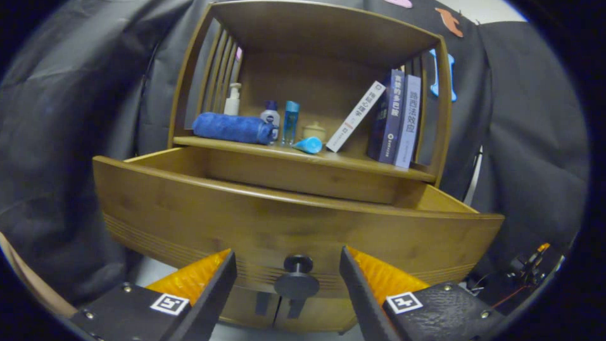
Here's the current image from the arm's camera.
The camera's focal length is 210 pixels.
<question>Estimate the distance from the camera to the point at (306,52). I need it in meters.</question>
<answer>0.589</answer>
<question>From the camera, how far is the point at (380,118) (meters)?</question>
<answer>0.509</answer>
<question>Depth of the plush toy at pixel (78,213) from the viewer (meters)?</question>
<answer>plush toy not visible</answer>
